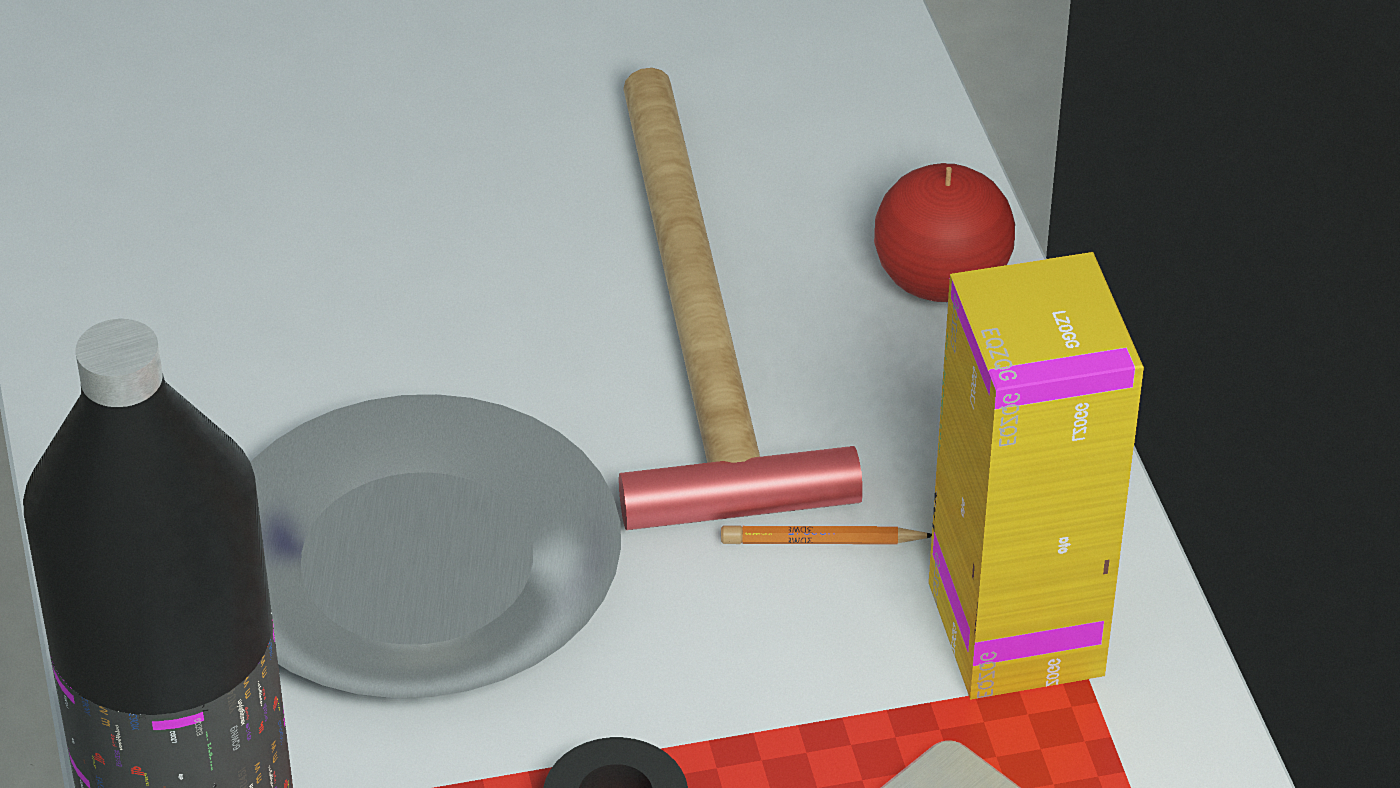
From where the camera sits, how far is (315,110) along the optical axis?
190.4 centimetres

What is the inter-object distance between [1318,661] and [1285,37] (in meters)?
0.372

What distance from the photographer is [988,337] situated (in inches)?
59.28

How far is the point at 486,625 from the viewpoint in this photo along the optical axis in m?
1.650

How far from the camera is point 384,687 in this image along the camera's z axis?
5.283 feet

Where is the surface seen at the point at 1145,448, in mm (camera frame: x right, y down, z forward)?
(288, 35, 2372)

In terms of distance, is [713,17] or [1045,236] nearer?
[713,17]

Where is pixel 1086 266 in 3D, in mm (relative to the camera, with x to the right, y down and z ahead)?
(162, -53, 1536)

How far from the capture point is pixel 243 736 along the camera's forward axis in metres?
1.448

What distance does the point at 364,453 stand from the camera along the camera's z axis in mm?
1717

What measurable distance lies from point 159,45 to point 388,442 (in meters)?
0.332

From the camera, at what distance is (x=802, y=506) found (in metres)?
1.694

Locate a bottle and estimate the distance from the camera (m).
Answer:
(154, 583), 1.363 m

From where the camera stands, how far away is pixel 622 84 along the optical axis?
1.919 m

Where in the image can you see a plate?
(430, 544)

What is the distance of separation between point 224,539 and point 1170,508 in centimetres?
108.1

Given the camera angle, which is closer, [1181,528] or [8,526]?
[1181,528]

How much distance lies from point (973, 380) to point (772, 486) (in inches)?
7.44

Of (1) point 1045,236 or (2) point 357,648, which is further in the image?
(1) point 1045,236
